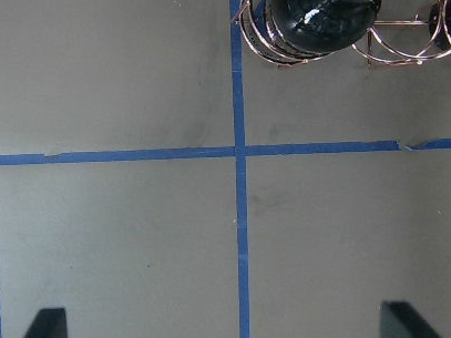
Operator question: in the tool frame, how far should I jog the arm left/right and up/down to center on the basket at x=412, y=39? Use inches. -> right by 8.2 in; up by 4.4 in
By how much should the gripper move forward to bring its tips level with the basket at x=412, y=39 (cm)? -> 34.1 cm
